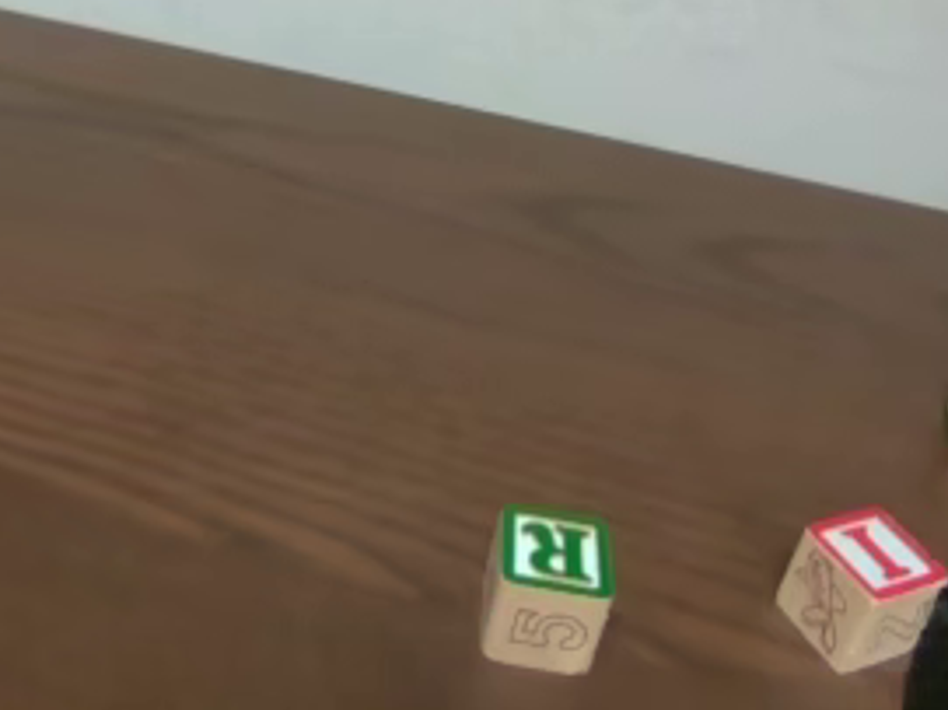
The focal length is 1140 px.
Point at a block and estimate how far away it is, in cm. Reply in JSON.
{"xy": [865, 582], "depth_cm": 30.9}
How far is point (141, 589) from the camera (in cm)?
31.5
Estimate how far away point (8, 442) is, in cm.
35.8
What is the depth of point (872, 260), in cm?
53.7
